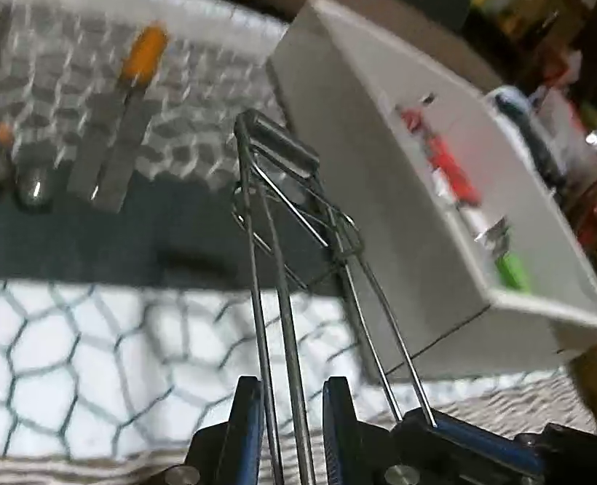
1. How far away from the viewer does point [104, 212] sit?
Around 0.266 meters
2. What is the distance between the camera and point [94, 449]?
Around 0.182 meters
3. What's the depth to point [448, 124]?
Around 0.648 meters
4. What distance separates point [414, 266] from the camera?
Around 0.277 meters
5. How far back from the lens is point [65, 191]?
Around 0.258 meters
